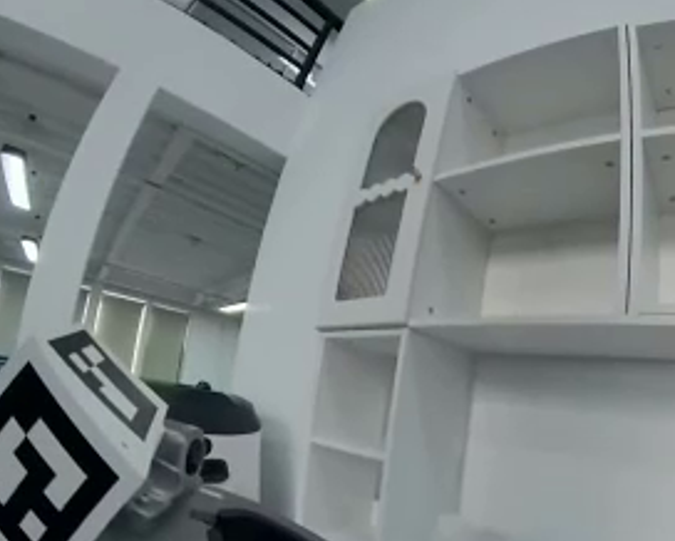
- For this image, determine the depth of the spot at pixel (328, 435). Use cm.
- About 83.3 centimeters
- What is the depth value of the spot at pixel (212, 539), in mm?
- About 145 millimeters
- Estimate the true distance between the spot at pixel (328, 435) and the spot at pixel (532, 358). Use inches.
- About 19.5 inches
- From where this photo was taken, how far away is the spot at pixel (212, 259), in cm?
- About 451.8 centimeters
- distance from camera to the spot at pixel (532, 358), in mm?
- About 686 millimeters
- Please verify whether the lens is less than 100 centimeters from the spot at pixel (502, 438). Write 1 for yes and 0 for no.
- 1
